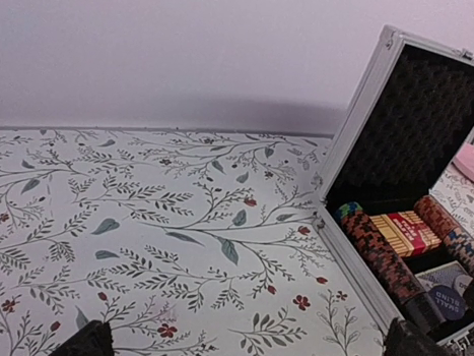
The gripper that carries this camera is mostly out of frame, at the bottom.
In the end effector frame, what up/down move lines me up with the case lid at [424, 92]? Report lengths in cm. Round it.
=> Offset is 2 centimetres up.
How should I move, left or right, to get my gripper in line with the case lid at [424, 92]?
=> right
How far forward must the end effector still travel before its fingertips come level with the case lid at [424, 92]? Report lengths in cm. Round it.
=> 27 centimetres from the fingertips.
